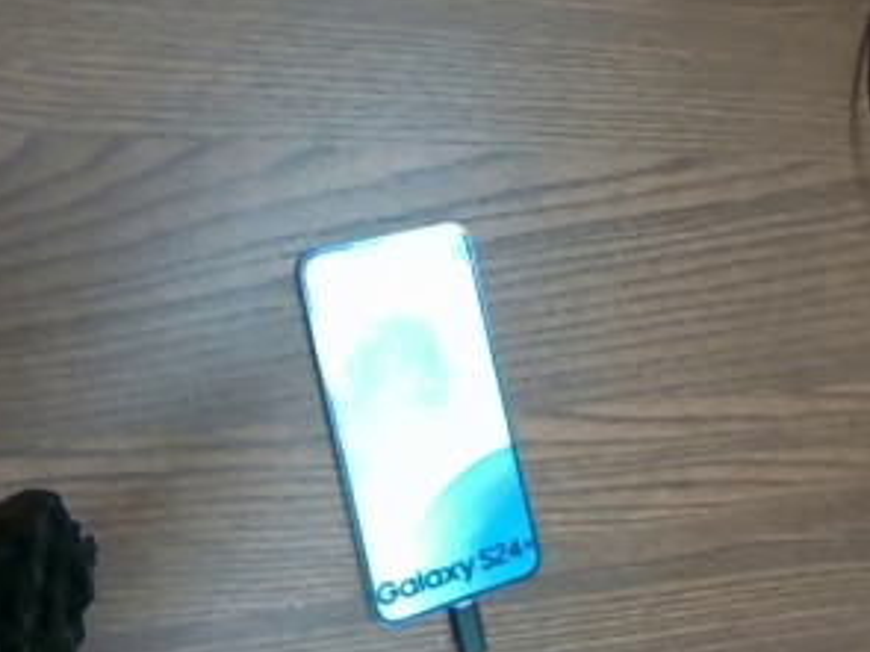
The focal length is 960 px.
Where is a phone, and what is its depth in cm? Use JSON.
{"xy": [387, 287], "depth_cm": 41.2}
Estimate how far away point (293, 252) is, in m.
0.409
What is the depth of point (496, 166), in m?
0.449
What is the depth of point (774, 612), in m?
0.468
